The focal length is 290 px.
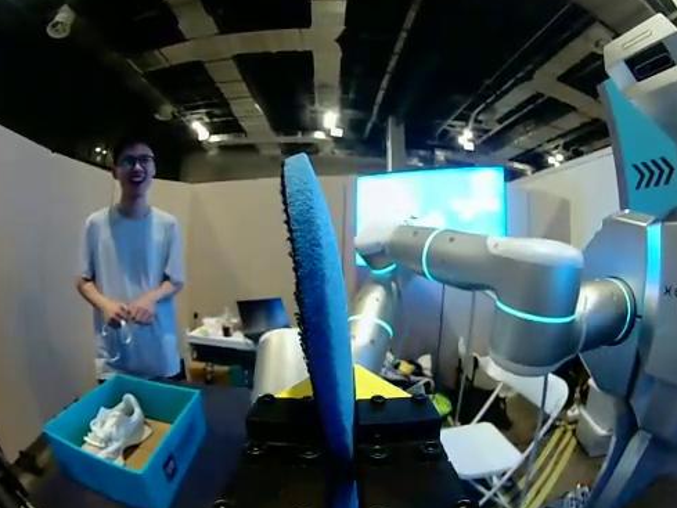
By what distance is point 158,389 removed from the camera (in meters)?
0.656

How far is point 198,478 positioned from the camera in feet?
1.544

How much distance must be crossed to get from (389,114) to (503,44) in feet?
9.198

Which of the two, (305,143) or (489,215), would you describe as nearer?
(489,215)

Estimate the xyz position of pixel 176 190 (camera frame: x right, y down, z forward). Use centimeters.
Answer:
(-152.8, -59.8, 241.5)

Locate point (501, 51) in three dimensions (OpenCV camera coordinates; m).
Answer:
(2.357, -2.956, 3.009)

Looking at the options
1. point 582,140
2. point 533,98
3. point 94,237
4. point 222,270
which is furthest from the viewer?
point 582,140

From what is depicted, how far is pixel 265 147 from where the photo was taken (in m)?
6.437

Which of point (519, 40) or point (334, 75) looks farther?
point (334, 75)

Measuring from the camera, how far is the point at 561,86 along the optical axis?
3.144 metres

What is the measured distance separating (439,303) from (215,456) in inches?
77.38

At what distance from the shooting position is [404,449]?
6.8cm

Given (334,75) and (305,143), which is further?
(305,143)

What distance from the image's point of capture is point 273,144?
6402 mm

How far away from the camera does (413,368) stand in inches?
70.23

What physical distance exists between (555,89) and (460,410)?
4.961 meters

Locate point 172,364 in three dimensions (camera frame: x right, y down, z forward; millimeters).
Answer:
(-693, 459, 1016)

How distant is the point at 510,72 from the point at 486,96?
81.7 cm

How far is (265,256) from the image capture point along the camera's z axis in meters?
2.453

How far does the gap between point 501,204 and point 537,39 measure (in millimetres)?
3295

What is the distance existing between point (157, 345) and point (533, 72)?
17.602ft

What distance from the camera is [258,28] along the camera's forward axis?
3088 millimetres

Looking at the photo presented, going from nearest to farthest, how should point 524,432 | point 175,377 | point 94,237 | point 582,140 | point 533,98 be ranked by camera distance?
1. point 94,237
2. point 175,377
3. point 524,432
4. point 533,98
5. point 582,140
